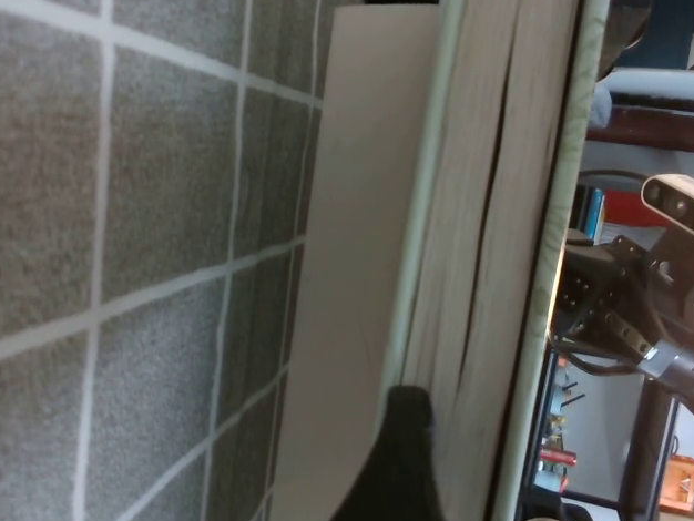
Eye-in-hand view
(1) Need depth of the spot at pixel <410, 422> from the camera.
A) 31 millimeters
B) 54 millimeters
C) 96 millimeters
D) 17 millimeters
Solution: C
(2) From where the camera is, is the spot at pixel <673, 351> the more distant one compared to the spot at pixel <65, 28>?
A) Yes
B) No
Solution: A
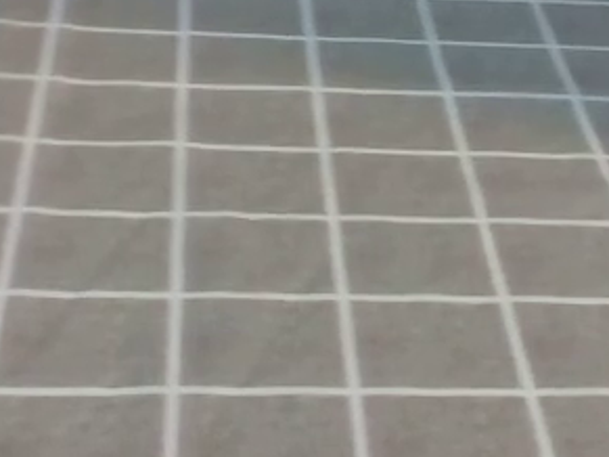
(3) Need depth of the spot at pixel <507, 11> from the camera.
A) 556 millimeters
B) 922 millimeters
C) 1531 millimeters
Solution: A
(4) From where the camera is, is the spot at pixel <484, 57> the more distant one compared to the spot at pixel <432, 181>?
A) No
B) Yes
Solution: B
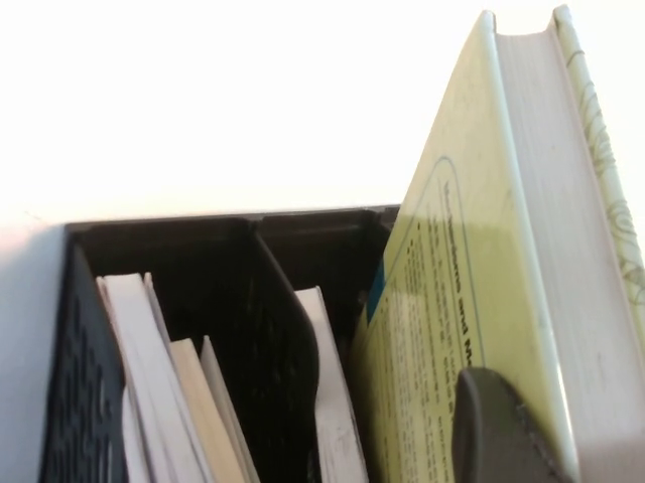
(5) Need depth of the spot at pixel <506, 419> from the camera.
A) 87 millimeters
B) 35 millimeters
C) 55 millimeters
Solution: A
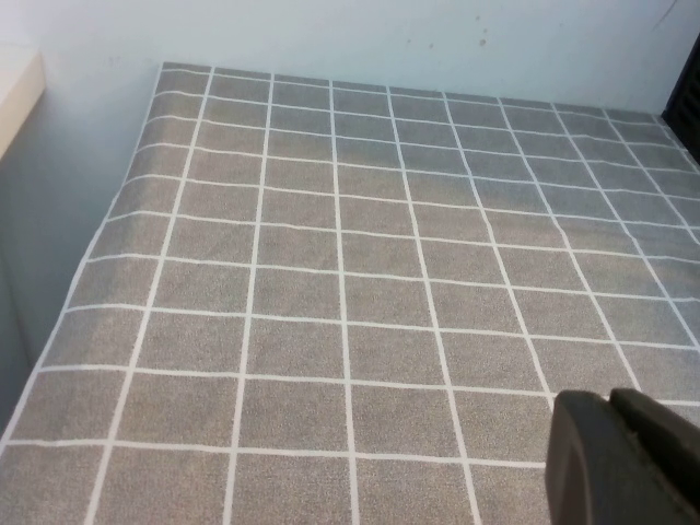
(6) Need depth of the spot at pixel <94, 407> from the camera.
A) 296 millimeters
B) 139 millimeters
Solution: A
